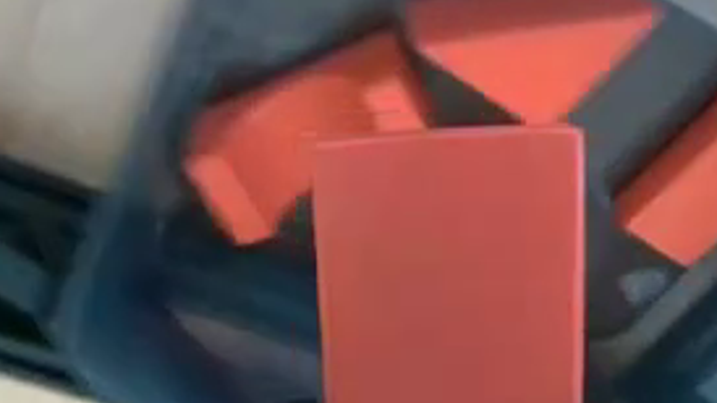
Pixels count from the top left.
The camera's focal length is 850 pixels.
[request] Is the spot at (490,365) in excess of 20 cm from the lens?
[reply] nope
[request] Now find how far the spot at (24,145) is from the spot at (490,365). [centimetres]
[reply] 19.0 cm
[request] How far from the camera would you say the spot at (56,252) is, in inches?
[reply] 10.0 in
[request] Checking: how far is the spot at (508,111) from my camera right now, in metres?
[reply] 0.225 m
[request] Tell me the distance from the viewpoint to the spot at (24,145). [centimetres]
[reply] 24.5 cm
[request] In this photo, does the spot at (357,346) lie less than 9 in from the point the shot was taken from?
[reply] yep
